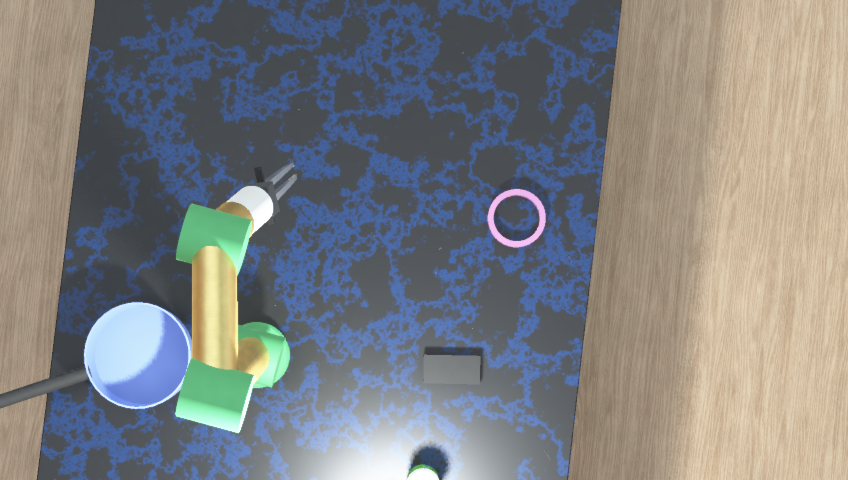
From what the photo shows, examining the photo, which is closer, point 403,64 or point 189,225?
point 189,225

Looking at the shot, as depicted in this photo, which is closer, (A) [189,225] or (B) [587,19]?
(A) [189,225]

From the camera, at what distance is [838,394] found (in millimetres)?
4773

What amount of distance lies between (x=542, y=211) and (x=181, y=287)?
60.3 cm

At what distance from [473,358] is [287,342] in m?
0.304

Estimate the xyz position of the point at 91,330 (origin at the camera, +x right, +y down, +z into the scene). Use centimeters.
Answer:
(-53.1, 14.5, 405.0)

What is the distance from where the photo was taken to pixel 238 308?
414.7 centimetres

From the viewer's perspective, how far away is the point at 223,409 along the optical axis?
3408mm

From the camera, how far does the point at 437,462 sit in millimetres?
4138

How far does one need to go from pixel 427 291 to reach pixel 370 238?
0.418ft

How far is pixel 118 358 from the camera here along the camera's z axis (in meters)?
4.139

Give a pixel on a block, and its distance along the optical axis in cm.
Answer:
(451, 369), 411.7 cm

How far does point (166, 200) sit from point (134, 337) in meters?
0.230

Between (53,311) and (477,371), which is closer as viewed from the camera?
(477,371)

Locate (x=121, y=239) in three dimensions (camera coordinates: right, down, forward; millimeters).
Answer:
(-495, -1, 4152)

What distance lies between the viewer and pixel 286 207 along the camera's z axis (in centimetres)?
415.5

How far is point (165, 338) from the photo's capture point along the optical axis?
13.585 ft

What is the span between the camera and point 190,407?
3.413 meters
